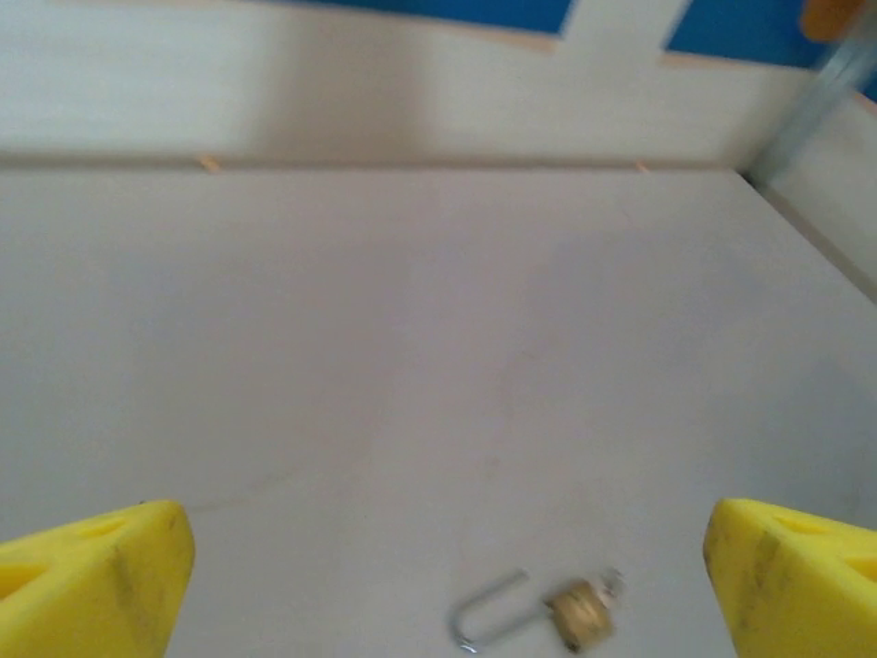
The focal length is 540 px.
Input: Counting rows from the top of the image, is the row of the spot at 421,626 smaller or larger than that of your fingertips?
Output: Larger.
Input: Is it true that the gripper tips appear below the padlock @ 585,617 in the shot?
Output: No.
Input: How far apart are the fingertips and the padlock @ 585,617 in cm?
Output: 23.3 centimeters.
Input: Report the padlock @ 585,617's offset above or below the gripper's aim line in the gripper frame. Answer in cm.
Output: 18.7 centimeters down.
